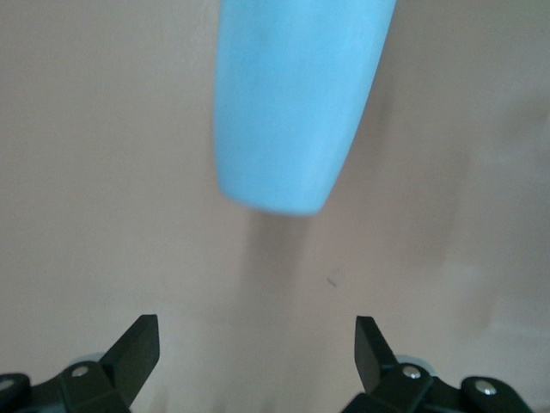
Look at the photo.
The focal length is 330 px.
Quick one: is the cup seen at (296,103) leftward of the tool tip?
No
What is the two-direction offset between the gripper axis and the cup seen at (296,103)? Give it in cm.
Right by 2.1 cm, up by 11.9 cm
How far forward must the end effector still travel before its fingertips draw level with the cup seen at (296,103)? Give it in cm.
About 3.1 cm
